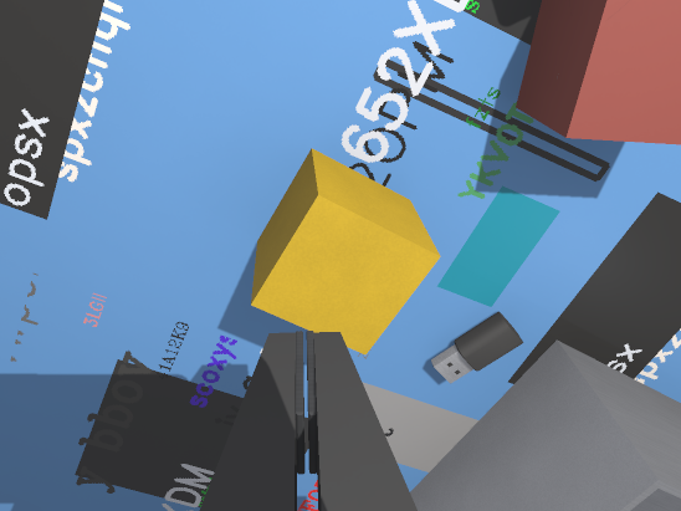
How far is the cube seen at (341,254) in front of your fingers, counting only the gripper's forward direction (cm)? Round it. about 3 centimetres
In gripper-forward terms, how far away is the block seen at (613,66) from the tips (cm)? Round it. about 4 centimetres
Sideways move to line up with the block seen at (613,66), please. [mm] right: 78 millimetres
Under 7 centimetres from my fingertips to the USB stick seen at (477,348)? no
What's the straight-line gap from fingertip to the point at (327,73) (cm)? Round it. about 9 centimetres
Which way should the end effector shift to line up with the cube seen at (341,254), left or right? right
